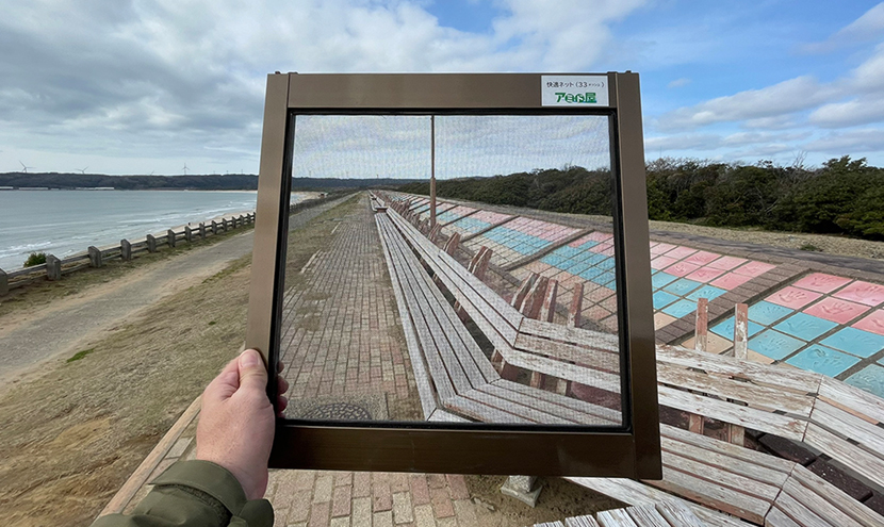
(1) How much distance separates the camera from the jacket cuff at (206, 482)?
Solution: 378 millimetres
